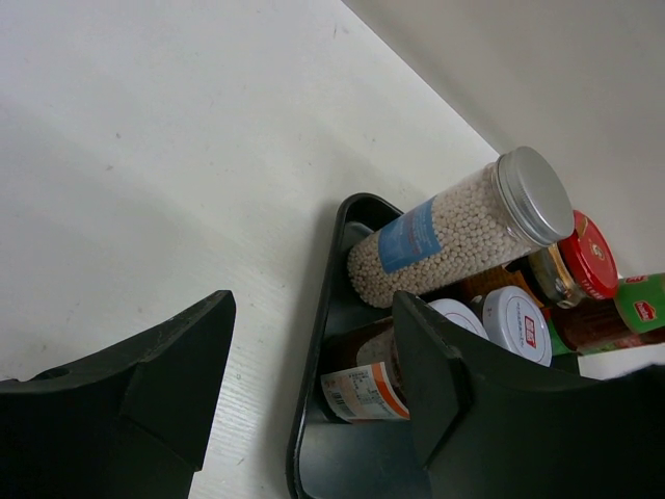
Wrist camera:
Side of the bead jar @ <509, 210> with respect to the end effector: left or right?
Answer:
right
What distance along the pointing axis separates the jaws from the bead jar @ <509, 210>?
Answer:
around 7.3 centimeters
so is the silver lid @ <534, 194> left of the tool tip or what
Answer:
no
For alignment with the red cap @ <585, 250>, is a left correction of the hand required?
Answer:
no
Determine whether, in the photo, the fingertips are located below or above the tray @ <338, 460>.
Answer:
above
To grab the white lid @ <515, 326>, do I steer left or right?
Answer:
right
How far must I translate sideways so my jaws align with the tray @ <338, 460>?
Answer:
1.3 centimeters to the right
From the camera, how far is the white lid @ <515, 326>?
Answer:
around 26.0 centimeters
